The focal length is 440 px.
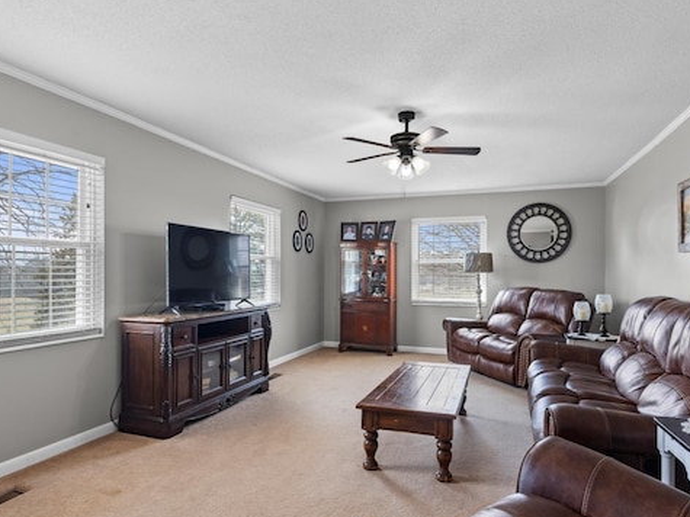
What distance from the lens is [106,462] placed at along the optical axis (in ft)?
9.31

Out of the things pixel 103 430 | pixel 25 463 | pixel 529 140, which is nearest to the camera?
pixel 25 463

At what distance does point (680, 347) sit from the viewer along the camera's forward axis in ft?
8.01

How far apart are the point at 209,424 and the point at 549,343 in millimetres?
2957

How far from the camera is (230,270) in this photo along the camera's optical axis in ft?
14.4

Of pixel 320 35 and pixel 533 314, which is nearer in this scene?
pixel 320 35

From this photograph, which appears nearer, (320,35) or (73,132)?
(320,35)

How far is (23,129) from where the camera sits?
2893mm

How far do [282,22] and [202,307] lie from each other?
270 cm

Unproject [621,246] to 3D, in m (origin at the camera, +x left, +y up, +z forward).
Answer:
(-3.23, 0.14, 5.03)

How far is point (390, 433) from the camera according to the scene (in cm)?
329

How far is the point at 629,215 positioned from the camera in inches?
187

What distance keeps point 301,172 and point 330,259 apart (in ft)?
6.82

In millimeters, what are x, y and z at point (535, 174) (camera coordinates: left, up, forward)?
(-2347, 1020, 5371)

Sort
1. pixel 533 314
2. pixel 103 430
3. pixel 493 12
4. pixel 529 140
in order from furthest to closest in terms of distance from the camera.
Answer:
1. pixel 533 314
2. pixel 529 140
3. pixel 103 430
4. pixel 493 12

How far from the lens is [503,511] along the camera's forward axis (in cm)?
132

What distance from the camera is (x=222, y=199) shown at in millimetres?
4751

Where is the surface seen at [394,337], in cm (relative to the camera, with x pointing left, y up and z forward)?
(-75, -120, 654)

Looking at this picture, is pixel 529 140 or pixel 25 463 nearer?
pixel 25 463

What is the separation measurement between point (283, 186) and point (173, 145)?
202 cm

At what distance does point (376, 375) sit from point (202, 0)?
4075 millimetres

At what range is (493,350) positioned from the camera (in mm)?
4773

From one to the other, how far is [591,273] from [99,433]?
584 centimetres
